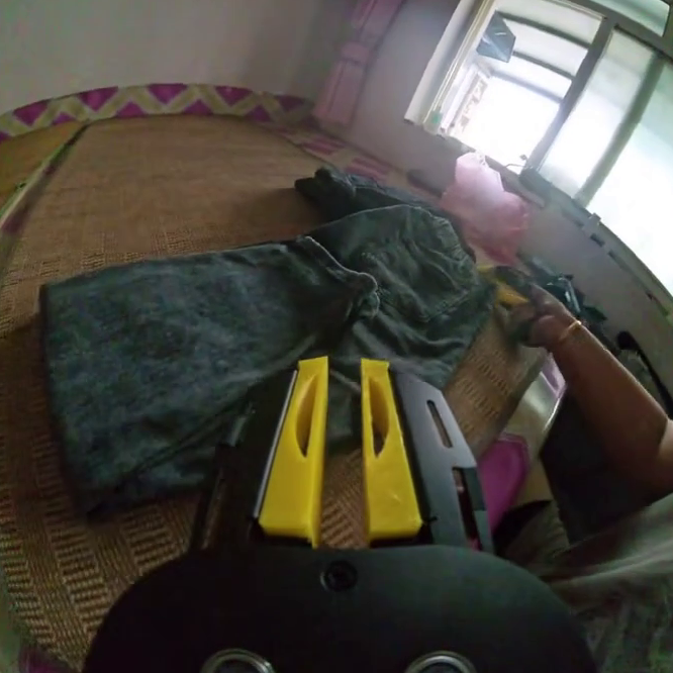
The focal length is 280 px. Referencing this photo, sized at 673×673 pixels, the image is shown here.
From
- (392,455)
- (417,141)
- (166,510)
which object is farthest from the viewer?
(417,141)

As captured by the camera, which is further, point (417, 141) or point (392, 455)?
point (417, 141)

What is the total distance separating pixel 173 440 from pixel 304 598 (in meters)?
0.18

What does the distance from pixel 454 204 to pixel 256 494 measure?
110.0 centimetres

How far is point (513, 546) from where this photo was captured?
1.086ft

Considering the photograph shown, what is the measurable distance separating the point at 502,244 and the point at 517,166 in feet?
2.05

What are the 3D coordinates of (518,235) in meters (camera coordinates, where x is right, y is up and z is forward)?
(0.668, 0.386, 0.894)

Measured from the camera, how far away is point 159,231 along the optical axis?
382mm

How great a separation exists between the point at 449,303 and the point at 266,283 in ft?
0.91

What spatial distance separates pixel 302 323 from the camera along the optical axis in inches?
12.11

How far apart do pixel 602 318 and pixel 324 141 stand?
5.203 ft

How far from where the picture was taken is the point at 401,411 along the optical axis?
0.09m

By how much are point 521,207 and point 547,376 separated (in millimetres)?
742

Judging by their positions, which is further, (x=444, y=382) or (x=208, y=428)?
(x=444, y=382)

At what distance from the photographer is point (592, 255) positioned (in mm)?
911

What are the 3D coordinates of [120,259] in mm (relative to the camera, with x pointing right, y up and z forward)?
(-289, 108, 315)

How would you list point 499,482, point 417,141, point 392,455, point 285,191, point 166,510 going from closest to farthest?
point 392,455 < point 166,510 < point 499,482 < point 285,191 < point 417,141

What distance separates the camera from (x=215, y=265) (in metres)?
0.32

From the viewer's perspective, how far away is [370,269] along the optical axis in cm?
40.6

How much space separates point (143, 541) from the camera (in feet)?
0.44

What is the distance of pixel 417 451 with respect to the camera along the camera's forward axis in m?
0.08

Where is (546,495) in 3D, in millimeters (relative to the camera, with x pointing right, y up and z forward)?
(401, -299, 399)

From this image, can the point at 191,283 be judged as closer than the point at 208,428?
No
